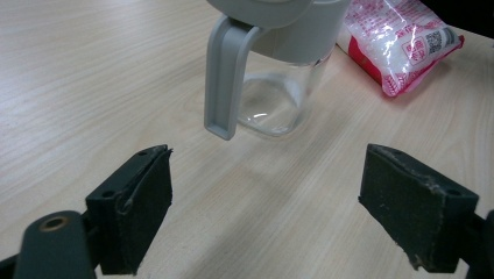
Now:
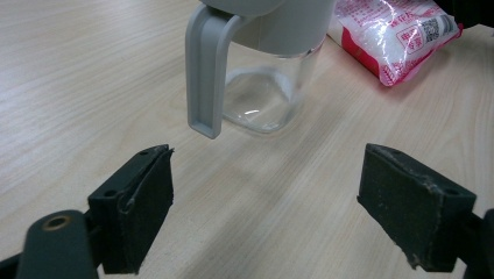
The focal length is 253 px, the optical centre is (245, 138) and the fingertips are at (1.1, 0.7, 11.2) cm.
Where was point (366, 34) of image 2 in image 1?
[373, 43]
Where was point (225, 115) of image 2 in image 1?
[238, 118]
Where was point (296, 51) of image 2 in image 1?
[307, 60]
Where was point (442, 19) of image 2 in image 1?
[444, 32]
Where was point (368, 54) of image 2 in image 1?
[373, 63]
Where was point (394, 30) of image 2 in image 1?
[400, 41]
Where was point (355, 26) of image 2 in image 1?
[363, 35]
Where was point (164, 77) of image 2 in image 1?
[178, 80]
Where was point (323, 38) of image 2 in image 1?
[332, 48]
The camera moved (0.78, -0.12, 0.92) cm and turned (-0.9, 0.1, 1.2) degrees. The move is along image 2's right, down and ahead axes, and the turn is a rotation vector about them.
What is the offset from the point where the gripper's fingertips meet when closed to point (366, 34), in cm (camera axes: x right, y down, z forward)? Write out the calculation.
In image 1: (373, 43)
Lens distortion: small
Without the rotation = (373, 43) rotated by (0.9, -0.1, -1.2) degrees = (371, 36)
Disparity in x = 371 - 366 = 5 px, too small to triangulate
Depth ≈ 25.4 cm
Right of the camera ≈ 12.2 cm
Down from the camera ≈ -10.6 cm
Offset = (right, down, depth) - fingertips = (12.2, -10.6, 25.4) - (1.1, 0.7, 11.2) = (11.1, -11.3, 14.2) cm
Is that point where the fingertips would close? no
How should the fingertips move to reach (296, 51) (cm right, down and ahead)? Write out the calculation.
In image 1: (307, 60)
Lens distortion: small
Without the rotation = (307, 60) rotated by (0.9, -0.1, -1.2) degrees = (305, 54)
Disparity in x = 305 - 296 = 9 px, too small to triangulate
Depth ≈ 14.2 cm
Right of the camera = (x - centre x) · depth / focal length = (296 - 245) · 14.2 / 253 = 2.9 cm
Down from the camera = (y - centre y) · depth / focal length = (51 - 138) · 14.2 / 253 = -4.9 cm
Offset = (right, down, depth) - fingertips = (2.9, -4.9, 14.2) - (1.1, 0.7, 11.2) = (1.8, -5.6, 3.0) cm
Is that point where the fingertips would close? no
